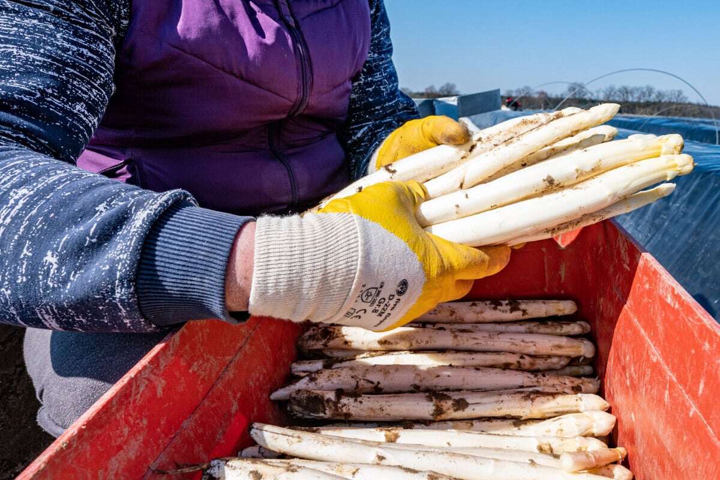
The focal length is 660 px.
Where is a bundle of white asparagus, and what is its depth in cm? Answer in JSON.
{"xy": [536, 179], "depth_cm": 43.2}
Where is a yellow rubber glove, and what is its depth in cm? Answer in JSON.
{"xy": [405, 259], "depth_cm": 39.2}
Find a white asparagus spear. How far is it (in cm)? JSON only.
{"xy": [428, 379], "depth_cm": 50.0}
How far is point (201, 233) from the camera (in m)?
0.35
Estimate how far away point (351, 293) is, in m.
0.38
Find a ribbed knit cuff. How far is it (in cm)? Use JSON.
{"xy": [187, 264], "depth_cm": 34.7}
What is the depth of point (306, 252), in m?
0.36
